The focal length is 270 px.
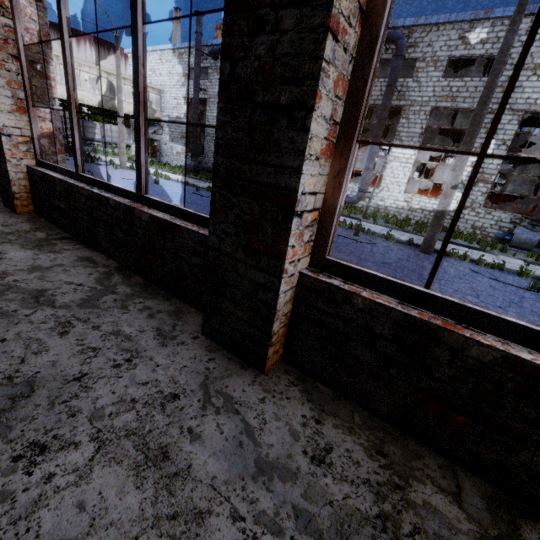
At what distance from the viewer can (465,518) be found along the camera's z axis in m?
1.18

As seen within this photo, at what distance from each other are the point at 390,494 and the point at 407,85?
21.7 metres

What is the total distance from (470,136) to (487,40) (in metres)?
10.6

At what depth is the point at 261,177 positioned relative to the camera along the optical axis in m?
1.43

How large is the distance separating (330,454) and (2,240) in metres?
3.93

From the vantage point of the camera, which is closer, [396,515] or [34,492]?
[34,492]

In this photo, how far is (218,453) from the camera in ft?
4.17

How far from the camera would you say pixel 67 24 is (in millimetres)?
2734

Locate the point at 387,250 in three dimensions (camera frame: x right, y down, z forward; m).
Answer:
(4.52, -0.76, 10.36)

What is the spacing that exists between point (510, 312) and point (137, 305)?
8.18 meters

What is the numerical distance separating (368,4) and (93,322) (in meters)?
2.51

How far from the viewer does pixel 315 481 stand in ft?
4.02

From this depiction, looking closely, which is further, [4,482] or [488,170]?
[488,170]

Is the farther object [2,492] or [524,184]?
[524,184]

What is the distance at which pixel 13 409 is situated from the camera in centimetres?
131

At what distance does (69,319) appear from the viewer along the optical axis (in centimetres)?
199

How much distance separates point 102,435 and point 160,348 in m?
0.63

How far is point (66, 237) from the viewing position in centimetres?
343

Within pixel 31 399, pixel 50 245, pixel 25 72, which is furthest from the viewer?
pixel 25 72

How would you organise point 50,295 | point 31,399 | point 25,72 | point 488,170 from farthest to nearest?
1. point 488,170
2. point 25,72
3. point 50,295
4. point 31,399

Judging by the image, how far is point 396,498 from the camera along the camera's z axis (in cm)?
121

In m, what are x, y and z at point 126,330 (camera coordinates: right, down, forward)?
(-1.05, 0.44, 1.98)

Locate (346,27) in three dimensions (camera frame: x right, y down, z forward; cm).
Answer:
(34, -107, 119)
